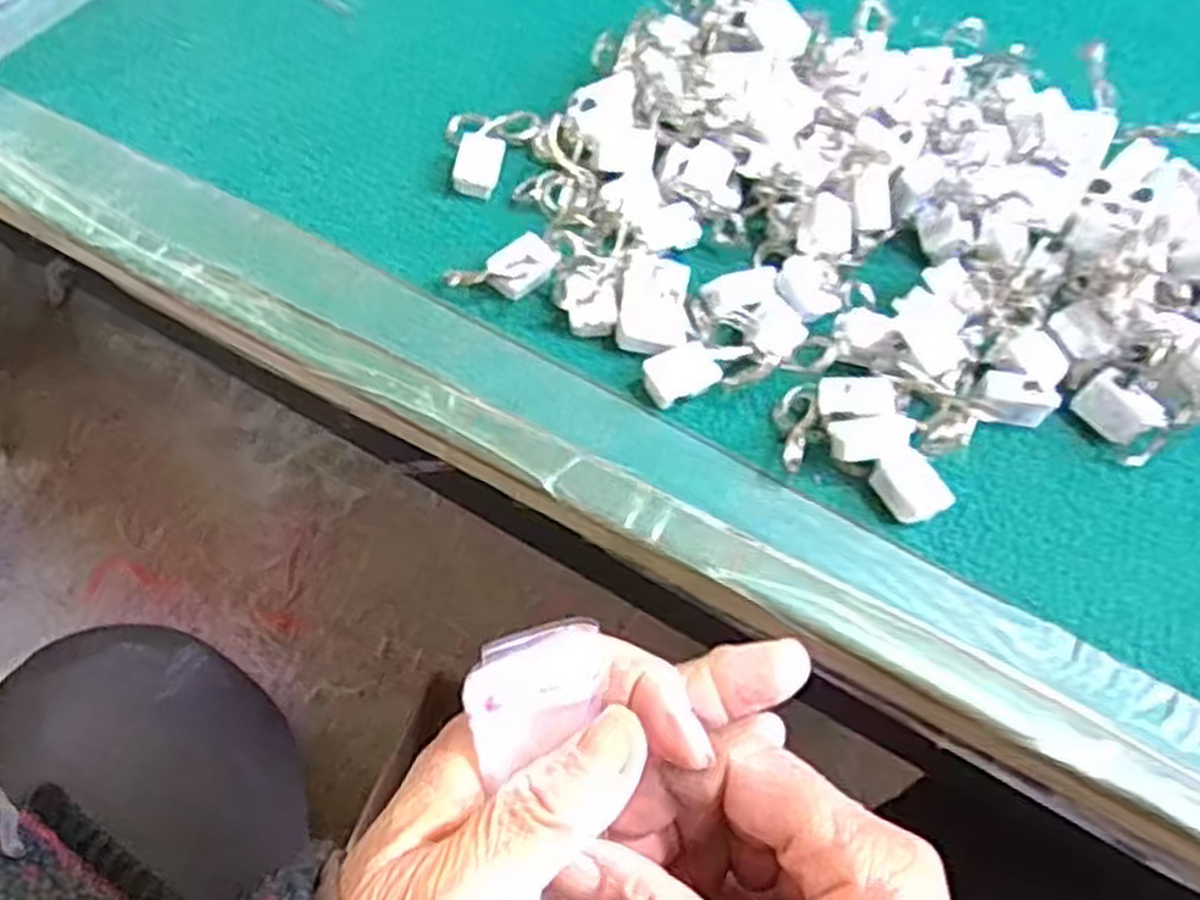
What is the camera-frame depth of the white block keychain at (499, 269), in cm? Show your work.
Opposite edges: (447, 286), (541, 238)
True span across the view ≈ 4.6 cm
Span in the image = √((541 − 447)² + (286 − 238)²) = 106 px
Focal length ≈ 920 px
Depth = focal length × true span / span in the image = 920 × 4.6 / 106 = 39.9 cm
